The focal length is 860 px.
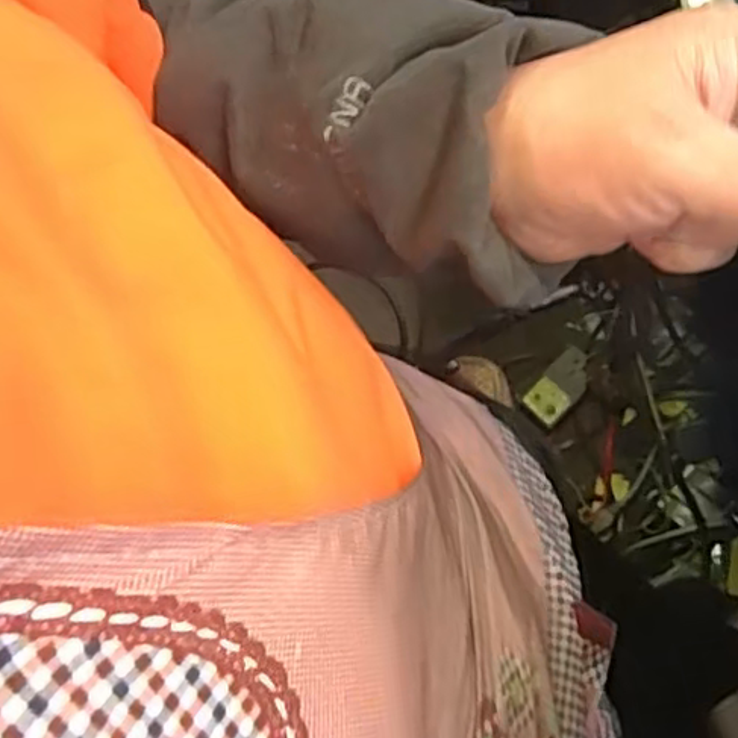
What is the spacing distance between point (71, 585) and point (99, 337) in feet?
0.185

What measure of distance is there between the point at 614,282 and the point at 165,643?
111.1 centimetres

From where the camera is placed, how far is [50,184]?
8.36 inches

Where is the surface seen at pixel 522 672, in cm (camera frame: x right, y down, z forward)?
(6.2, 11.5, 34.4)

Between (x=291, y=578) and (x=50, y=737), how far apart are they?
0.195 ft

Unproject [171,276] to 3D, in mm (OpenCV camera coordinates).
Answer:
(-46, -25, 225)

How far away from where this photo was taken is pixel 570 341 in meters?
1.194

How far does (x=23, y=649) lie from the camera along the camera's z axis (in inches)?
6.72

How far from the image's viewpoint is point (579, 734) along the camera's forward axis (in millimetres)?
410

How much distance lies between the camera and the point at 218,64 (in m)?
0.308

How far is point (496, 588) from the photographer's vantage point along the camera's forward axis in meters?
0.353

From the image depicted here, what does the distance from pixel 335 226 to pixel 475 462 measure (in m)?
0.170

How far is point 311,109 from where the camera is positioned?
0.275 metres

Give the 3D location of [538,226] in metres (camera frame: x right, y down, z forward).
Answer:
(0.055, -0.046, 0.266)

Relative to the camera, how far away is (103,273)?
0.214 m

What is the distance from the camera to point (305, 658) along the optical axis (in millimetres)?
218

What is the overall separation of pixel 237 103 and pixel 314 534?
0.159 metres
